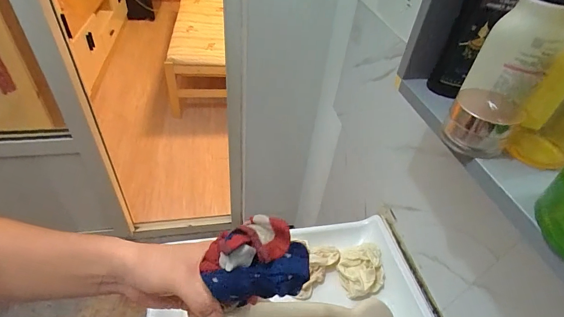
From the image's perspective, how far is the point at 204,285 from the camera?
11.15 inches

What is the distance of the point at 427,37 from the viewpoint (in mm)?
380

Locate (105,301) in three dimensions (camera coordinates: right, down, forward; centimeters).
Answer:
(-70.7, 57.0, 126.7)

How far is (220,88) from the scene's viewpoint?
239.7 centimetres

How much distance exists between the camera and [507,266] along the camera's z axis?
386 mm

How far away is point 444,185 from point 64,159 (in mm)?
1280

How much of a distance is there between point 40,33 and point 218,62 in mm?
1587

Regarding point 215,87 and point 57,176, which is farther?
point 215,87

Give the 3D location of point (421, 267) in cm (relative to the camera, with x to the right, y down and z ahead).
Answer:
(25.1, 19.7, 56.9)

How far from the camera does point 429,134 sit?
515 millimetres

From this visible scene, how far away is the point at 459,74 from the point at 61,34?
97.7cm

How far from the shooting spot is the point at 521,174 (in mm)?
295

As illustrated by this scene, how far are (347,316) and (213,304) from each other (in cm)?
18.2

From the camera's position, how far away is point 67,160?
46.92 inches

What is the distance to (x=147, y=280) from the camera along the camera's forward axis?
11.48 inches

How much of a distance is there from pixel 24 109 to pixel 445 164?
4.891ft

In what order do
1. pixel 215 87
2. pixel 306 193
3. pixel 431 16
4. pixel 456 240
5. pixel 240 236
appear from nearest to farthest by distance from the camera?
1. pixel 240 236
2. pixel 431 16
3. pixel 456 240
4. pixel 306 193
5. pixel 215 87

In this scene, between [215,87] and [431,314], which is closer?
[431,314]

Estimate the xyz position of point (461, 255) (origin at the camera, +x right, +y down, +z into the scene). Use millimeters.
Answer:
(267, 145, 471)

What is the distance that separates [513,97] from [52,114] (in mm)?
1532

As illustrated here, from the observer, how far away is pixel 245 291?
27.0cm

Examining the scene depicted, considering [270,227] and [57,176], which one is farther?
[57,176]

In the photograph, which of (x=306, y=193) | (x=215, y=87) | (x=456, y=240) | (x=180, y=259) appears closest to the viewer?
(x=180, y=259)
